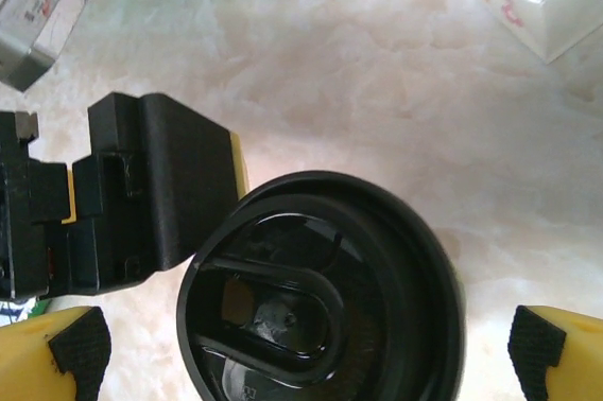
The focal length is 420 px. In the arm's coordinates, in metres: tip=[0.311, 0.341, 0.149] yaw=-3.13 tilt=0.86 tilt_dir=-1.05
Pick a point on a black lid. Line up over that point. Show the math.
Black lid: pixel (319, 303)
Where the gripper would land: (349, 320)
Gap right in the image ≈ -0.010 m
Gap up in the image ≈ 0.004 m
Image right, in the arm's axes = (cos(yaw), sin(yaw)) = (cos(-3.13), sin(-3.13)) = (-1.000, -0.012)
Image up, in the arm's axes = (-sin(yaw), cos(yaw)) = (0.012, -1.000)
Move = gap right × image right + gap up × image up = -0.010 × (-1.000, -0.012) + 0.004 × (0.012, -1.000) = (0.010, -0.004) m
New position = tip + move = (0.311, 0.341) + (0.010, -0.004) = (0.321, 0.337) m
Distance to move = √(0.010² + (-0.004)²) = 0.011 m
Already lined up (within 0.02 m)? 0.011 < 0.02, so yes
